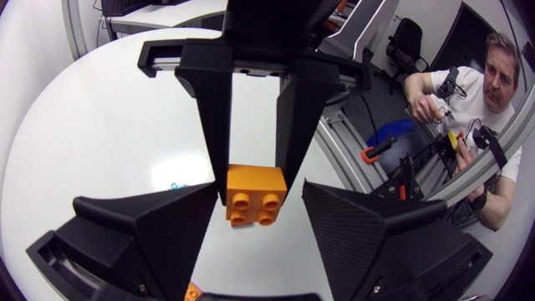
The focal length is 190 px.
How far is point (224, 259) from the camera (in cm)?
21.3
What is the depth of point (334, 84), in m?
0.10
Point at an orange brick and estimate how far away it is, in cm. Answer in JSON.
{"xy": [254, 194], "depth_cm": 9.4}
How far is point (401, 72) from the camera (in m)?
2.06
